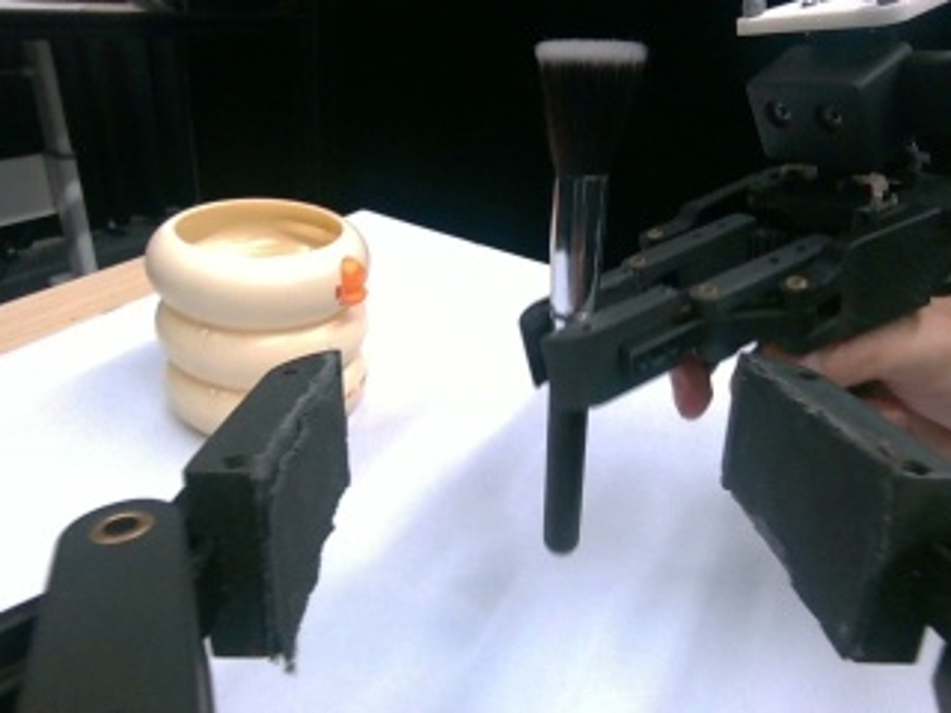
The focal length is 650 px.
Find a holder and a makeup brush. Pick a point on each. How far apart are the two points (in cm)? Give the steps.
Holder: at (260, 304), depth ≈ 27.4 cm
Makeup brush: at (575, 236), depth ≈ 16.7 cm
Offset in the image plane ≈ 11.8 cm
Depth offset = 27.4 - 16.7 = 10.7 cm
Distance = sqrt(offset in the image plane^2 + depth offset^2) = sqrt(11.8^2 + 10.7^2) = 15.9 cm
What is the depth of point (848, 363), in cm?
18.6
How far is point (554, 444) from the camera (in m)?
0.191
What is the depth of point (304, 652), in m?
0.230
